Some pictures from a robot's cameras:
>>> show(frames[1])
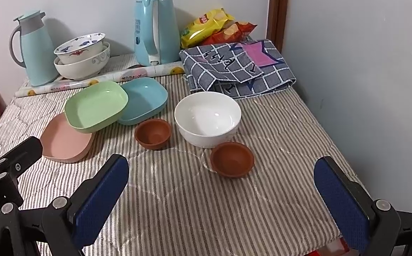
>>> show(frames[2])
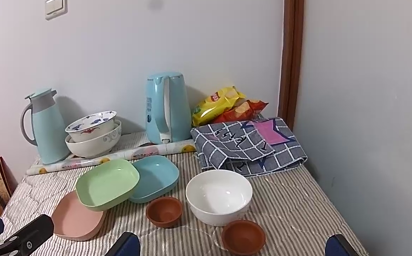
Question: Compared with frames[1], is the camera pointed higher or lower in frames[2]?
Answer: Higher.

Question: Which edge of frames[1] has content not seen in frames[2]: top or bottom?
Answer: Bottom.

